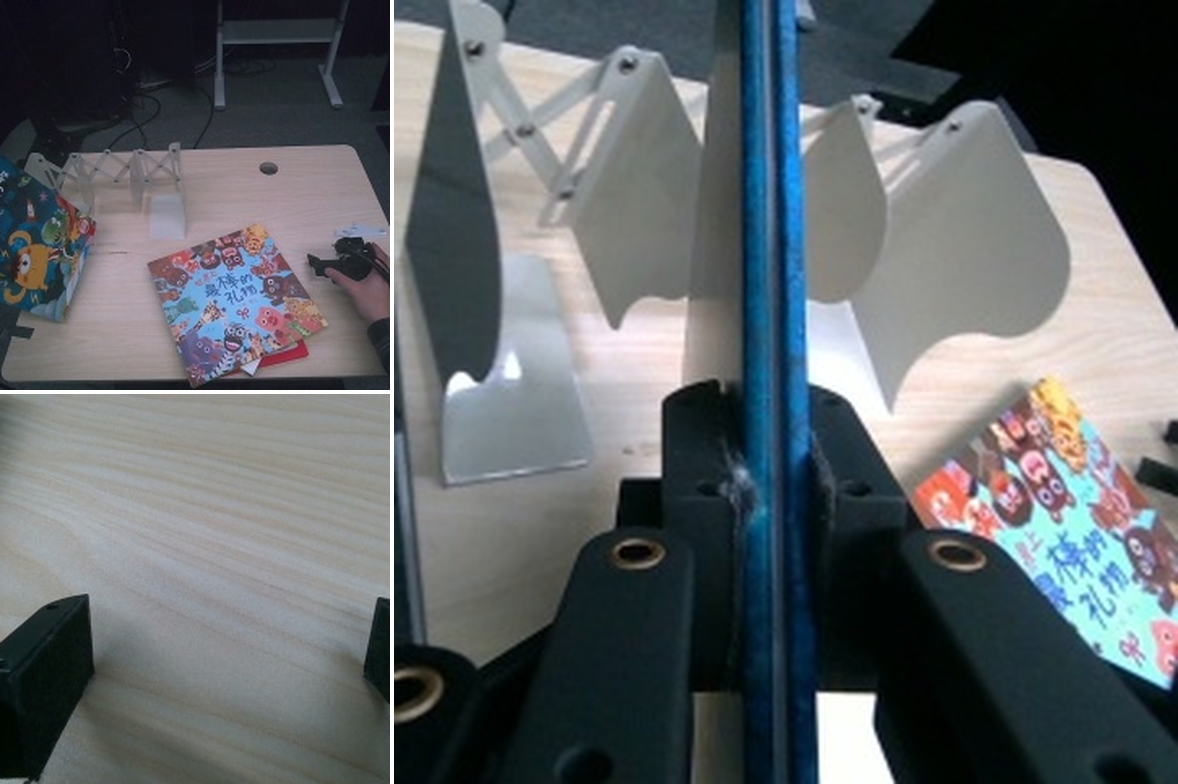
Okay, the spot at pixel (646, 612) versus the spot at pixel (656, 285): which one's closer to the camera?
spot at pixel (646, 612)

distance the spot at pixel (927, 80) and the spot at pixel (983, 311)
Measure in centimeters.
195.6

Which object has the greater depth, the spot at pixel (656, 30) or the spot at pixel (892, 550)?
spot at pixel (656, 30)

